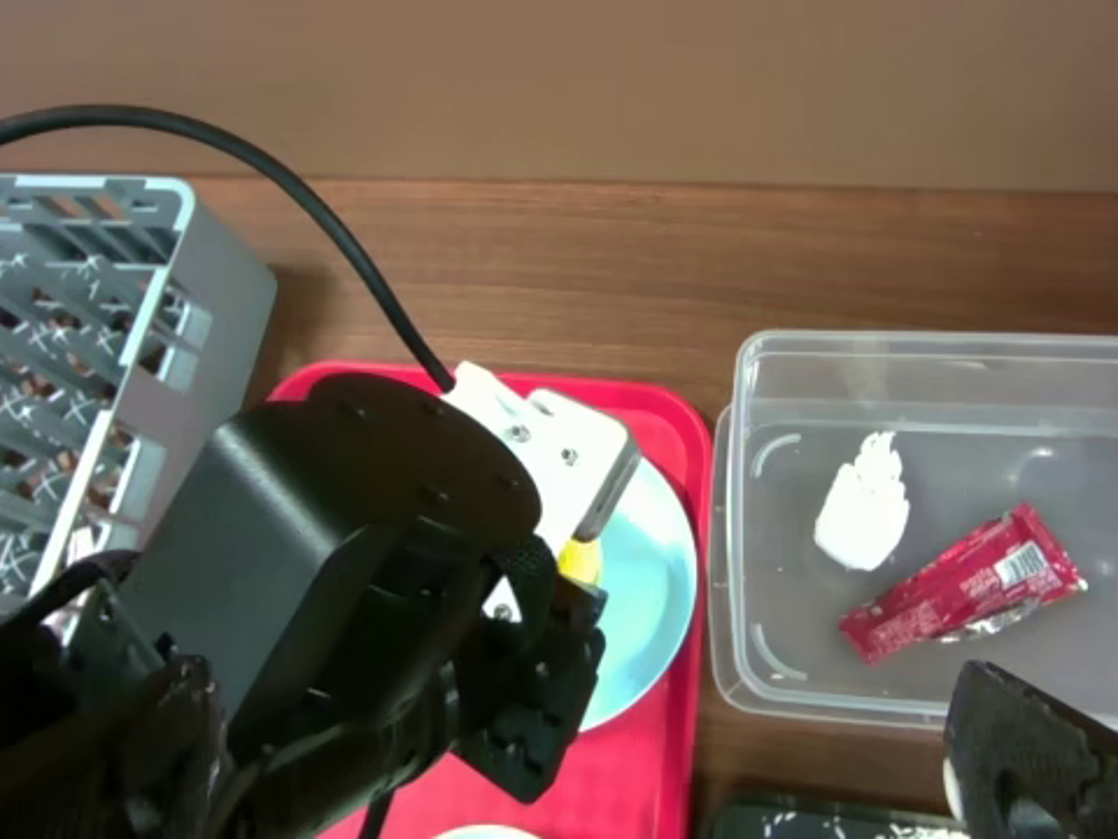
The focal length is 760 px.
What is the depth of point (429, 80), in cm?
50.5
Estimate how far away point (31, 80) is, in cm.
54.4
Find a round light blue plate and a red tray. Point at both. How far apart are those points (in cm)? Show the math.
Round light blue plate: pixel (646, 534), depth ≈ 45.5 cm
Red tray: pixel (620, 793), depth ≈ 40.5 cm
Gap in the image plane ≈ 13.3 cm
Depth gap = 45.5 - 40.5 = 5.0 cm
Straight-line distance = √(gap in the image plane² + depth gap²) = √(13.3² + 5.0²) = 14.2 cm
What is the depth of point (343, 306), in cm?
55.4
